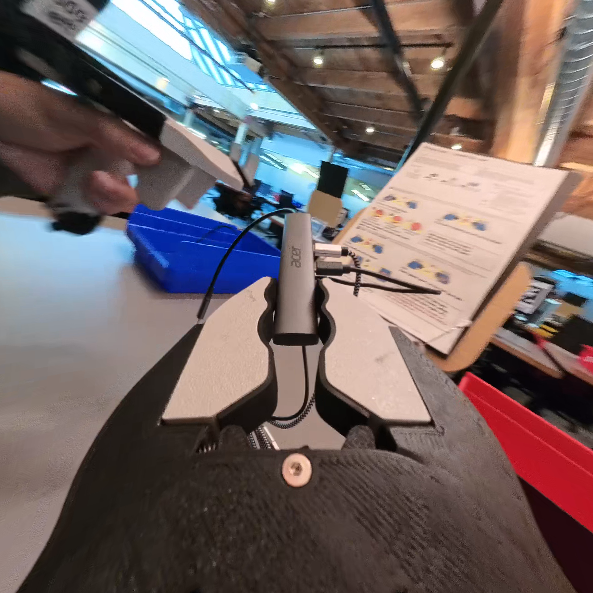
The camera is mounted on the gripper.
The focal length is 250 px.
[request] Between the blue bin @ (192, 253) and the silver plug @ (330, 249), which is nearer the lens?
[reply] The silver plug sits closer.
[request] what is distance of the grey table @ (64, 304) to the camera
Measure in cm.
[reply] 31.1 centimetres, roughly.
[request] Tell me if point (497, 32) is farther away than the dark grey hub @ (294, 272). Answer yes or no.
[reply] yes
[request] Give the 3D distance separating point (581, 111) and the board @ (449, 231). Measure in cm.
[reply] Straight line: 447.9 centimetres.
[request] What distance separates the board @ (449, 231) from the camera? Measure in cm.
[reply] 47.8 centimetres.
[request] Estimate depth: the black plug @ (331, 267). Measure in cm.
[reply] 16.1 centimetres from the camera.
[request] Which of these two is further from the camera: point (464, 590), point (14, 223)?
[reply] The farther one is point (14, 223).
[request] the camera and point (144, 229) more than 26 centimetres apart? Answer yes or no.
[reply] yes
